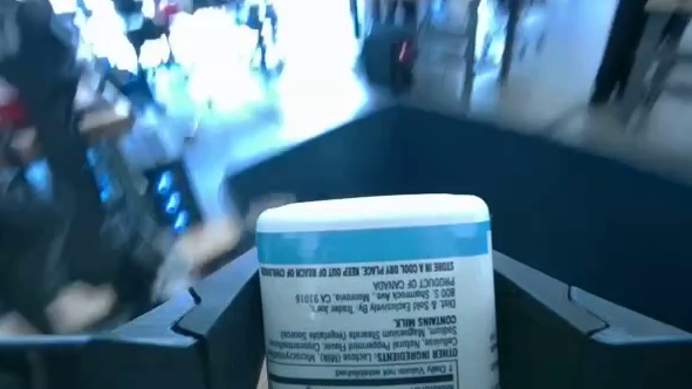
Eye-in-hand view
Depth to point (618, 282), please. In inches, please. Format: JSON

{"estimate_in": 14.3}

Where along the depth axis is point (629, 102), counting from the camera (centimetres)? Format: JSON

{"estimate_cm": 269.1}

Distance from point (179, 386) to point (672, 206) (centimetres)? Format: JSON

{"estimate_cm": 39.3}

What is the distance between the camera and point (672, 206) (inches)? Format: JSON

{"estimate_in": 12.4}

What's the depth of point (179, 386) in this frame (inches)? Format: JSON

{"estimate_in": 2.0}

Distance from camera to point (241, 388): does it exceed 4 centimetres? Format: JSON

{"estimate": true}

